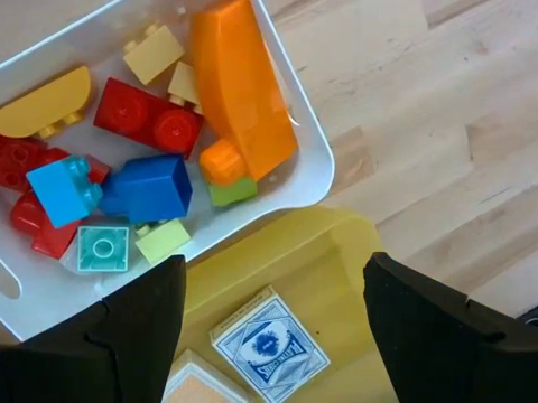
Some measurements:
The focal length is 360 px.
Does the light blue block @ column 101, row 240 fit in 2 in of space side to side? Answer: yes
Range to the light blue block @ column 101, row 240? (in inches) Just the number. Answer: 9.3
